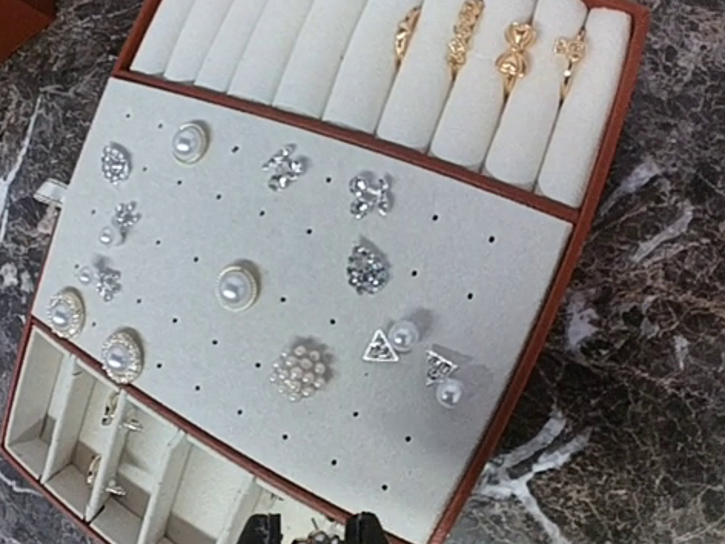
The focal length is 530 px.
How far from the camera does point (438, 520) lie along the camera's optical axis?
0.121m

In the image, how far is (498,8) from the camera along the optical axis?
0.124 m

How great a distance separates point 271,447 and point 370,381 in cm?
3.3

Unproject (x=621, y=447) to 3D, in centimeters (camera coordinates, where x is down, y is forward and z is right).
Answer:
(4.8, 13.0, 7.3)

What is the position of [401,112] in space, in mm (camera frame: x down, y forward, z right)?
(-40, 130, 10)

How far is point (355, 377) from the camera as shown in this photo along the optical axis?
0.128m

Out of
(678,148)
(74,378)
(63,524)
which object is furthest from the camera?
(63,524)

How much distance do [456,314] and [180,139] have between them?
0.295 ft

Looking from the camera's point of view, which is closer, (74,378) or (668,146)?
(668,146)

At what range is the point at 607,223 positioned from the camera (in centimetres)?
13.5

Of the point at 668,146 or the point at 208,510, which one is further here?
the point at 208,510

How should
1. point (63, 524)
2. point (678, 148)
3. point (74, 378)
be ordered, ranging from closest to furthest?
1. point (678, 148)
2. point (74, 378)
3. point (63, 524)

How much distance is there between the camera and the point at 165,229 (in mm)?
145

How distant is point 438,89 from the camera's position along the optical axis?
0.128m

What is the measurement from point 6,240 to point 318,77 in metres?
0.164

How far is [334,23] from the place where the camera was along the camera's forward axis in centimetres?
13.5

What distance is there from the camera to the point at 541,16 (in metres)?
0.121

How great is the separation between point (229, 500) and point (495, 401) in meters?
0.094

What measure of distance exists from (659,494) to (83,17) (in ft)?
0.927

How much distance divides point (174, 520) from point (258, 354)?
0.080 metres

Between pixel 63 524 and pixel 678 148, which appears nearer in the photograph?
pixel 678 148

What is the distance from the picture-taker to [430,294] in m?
0.124

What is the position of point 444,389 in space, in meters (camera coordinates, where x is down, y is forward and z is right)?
(0.027, 0.117, 0.019)
